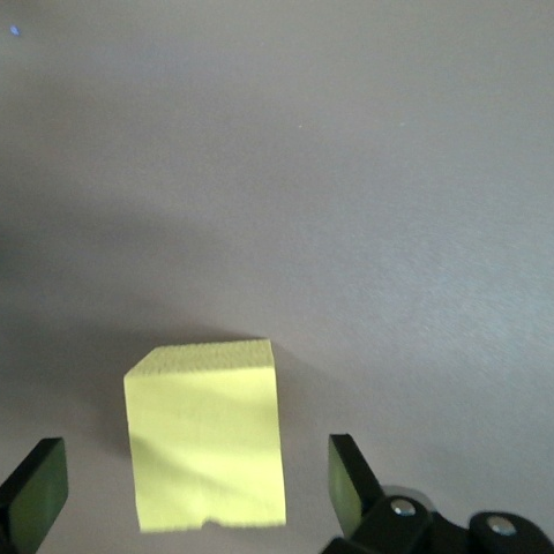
Question: How far should I advance the hand so its fingertips are level with the yellow block near (206, 434) in millimetres? Use a full sentence.
Answer: The gripper's remaining advance to be level with the yellow block near (206, 434) is 8 mm.

